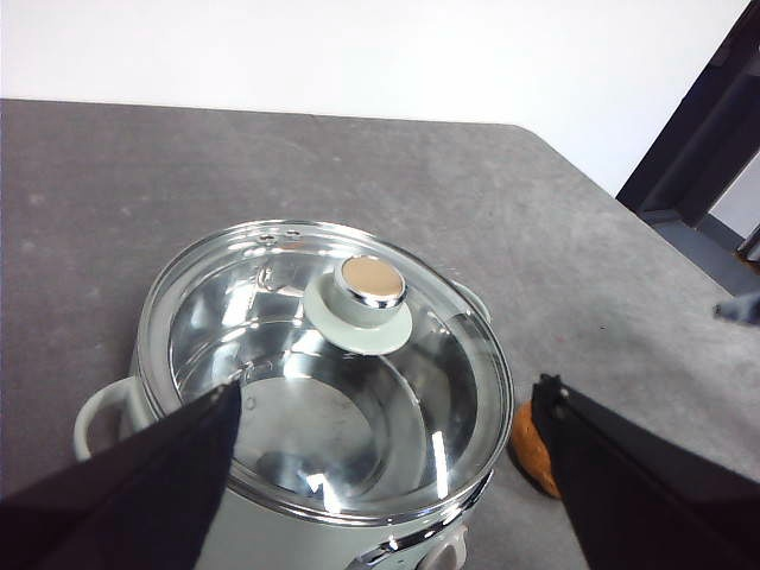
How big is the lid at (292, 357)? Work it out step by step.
Physical size ≈ 22.9 cm
Edge pixels: (150, 292), (498, 453)
Apparent size = √((498 - 150)² + (453 - 292)²) = 383 px
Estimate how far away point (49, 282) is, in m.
0.476
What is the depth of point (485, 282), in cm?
69.9
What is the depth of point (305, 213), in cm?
67.6
